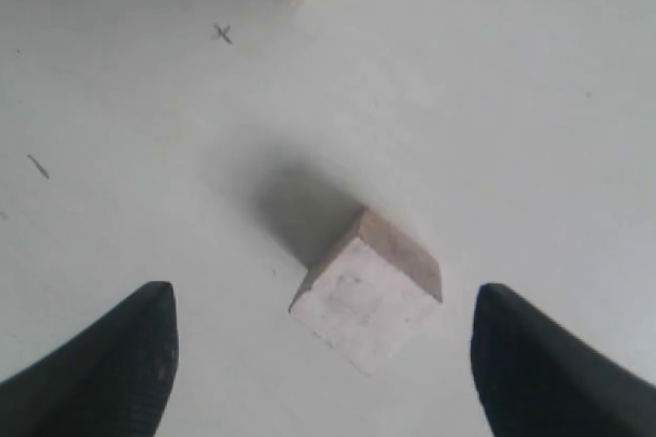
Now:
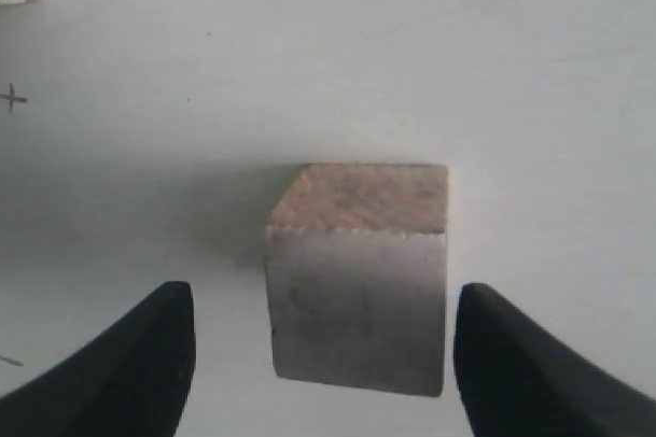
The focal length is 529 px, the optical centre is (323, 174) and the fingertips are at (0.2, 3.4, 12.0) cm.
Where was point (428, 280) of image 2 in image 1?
[415, 319]
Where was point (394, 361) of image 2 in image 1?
[364, 345]
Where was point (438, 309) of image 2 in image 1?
[408, 336]
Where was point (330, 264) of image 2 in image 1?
[373, 278]
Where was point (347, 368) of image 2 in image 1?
[335, 333]
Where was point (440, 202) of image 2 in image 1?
[438, 284]
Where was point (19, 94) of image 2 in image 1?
[229, 36]
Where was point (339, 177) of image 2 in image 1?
[386, 230]
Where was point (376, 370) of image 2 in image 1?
[349, 344]
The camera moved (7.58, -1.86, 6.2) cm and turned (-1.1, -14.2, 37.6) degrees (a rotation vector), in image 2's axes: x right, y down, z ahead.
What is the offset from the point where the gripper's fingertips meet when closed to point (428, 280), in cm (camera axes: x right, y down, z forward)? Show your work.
Match in image 1: (415, 319)
Lens distortion: small
Corrected for the turn = (415, 319) rotated by (1.1, 14.2, -37.6) degrees = (625, 184)
Parallax in x = 625 - 428 = 197 px
Pixels from centre = 625 - 323 = 302 px
Depth = (focal length * move right - pixels from centre * move ahead) / parallax = (529 * 7.58 - 302 * 6.2) / 197 = (4009.82 - 1872.4) / 197 = 2137.42 / 197 = 10.8 cm
Right of the camera = (x - centre x) * depth / focal length = (428 - 323) * 10.8 / 529 = 2.1 cm
Down from the camera = (y - centre y) * depth / focal length = (280 - 174) * 10.8 / 529 = 2.2 cm
Offset = (right, down, depth) - fingertips = (2.1, 2.2, 10.8) - (0.2, 3.4, 12.0) = (1.9, -1.2, -1.2) cm
Between the fingers? maybe
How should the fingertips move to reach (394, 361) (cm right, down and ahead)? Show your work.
Match in image 1: (364, 345)
Lens distortion: small
Corrected for the turn = (364, 345) rotated by (1.1, 14.2, -37.6) degrees = (594, 239)
Parallax in x = 594 - 394 = 200 px
Pixels from centre = 594 - 323 = 271 px
Depth = (focal length * move right - pixels from centre * move ahead) / parallax = (529 * 7.58 - 271 * 6.2) / 200 = (4009.82 - 1680.2) / 200 = 2329.62 / 200 = 11.6 cm
Right of the camera = (x - centre x) * depth / focal length = (394 - 323) * 11.6 / 529 = 1.6 cm
Down from the camera = (y - centre y) * depth / focal length = (361 - 174) * 11.6 / 529 = 4.1 cm
Offset = (right, down, depth) - fingertips = (1.6, 4.1, 11.6) - (0.2, 3.4, 12.0) = (1.4, 0.7, -0.4) cm
Between the fingers? yes
